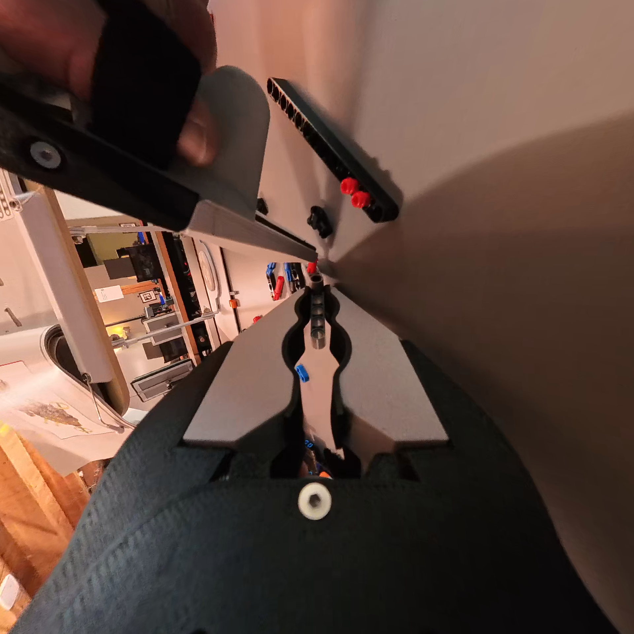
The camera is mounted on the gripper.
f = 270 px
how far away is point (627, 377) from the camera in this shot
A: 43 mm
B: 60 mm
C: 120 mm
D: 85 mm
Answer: B: 60 mm
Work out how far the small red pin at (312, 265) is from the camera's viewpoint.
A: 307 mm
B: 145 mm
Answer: B: 145 mm
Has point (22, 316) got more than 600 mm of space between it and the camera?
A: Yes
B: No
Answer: B: No
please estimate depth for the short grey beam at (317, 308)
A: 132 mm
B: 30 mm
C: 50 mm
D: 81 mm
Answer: A: 132 mm
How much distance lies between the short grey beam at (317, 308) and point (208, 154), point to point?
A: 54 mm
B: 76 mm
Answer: B: 76 mm
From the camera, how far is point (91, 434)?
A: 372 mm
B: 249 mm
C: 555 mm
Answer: A: 372 mm
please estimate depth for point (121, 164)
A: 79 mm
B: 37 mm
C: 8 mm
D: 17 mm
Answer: A: 79 mm
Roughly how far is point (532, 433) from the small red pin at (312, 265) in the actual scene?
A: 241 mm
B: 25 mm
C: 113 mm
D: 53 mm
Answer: C: 113 mm
